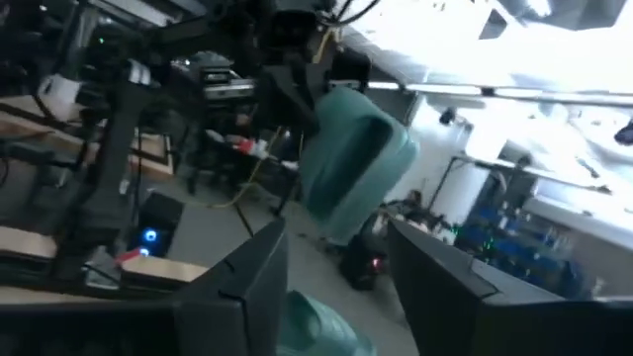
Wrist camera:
What distance is the point at (x=41, y=128) from the camera at? [meters] Return JSON.
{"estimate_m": 1.34}

the depth at the point at (x=288, y=293)? [meters] Return JSON.
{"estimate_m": 0.47}

How much is the distance from the point at (x=288, y=293) to the point at (x=289, y=200)? [meters] Return JSON.
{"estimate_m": 4.38}

Kindly provide the distance between the point at (x=41, y=128) and the point at (x=333, y=295). [meters] Return JSON.
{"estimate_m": 2.60}

State how much farther from the camera the point at (x=410, y=186) is than the point at (x=532, y=291). [meters] Return JSON.
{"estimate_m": 4.85}

How far does the camera sit from the point at (x=315, y=44)? [meters] Return JSON.
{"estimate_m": 0.34}

